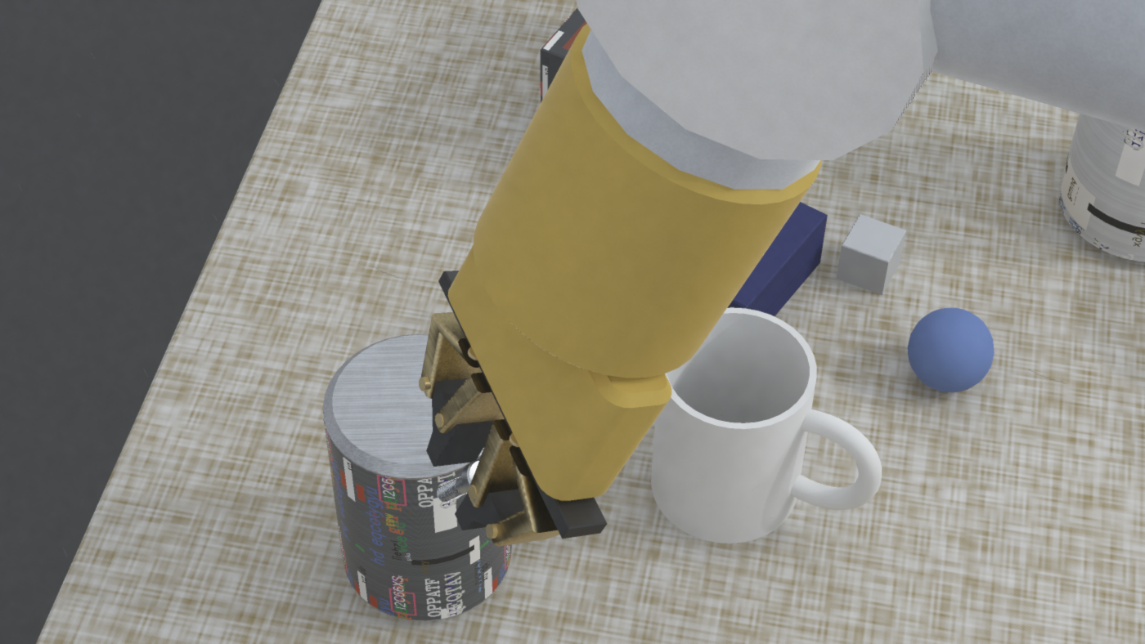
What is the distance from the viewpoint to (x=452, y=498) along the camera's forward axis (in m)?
0.653

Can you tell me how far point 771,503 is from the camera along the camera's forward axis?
2.824ft

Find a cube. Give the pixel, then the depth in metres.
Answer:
(870, 254), 0.959 metres

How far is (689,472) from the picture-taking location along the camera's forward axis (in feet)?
2.779

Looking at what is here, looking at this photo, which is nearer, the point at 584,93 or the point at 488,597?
the point at 584,93

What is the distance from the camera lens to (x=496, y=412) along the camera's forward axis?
634 millimetres

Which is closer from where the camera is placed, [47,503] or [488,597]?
[488,597]

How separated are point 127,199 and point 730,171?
1653 mm

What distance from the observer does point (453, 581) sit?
824 millimetres

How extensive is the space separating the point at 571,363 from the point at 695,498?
0.318m

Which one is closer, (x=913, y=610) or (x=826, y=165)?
(x=913, y=610)

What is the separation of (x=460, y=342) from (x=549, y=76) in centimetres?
38.4

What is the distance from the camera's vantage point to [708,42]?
467 mm

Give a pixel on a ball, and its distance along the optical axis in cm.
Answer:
(950, 350), 90.5 cm

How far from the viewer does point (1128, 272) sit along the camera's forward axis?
98.6 cm

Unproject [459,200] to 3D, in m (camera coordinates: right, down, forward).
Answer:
(-0.058, -0.062, 1.014)

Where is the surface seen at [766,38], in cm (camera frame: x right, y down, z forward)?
(4.5, -6.5, 45.7)

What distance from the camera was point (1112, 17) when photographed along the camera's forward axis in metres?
0.404

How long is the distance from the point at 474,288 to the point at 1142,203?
0.463 metres
